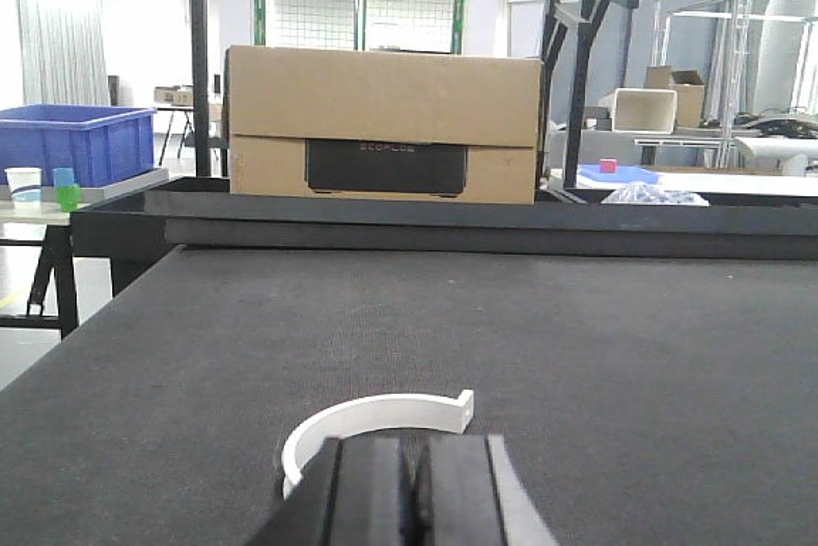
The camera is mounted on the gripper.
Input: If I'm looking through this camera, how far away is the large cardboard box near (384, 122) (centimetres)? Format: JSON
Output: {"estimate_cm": 105.6}
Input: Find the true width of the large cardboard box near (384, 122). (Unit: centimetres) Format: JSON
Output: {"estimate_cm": 21.7}
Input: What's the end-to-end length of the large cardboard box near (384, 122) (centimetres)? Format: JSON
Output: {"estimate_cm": 47.4}
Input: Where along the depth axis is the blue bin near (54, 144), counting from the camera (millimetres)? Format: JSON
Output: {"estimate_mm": 1506}
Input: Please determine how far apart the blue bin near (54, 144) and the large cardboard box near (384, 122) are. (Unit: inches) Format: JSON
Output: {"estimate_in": 33.1}
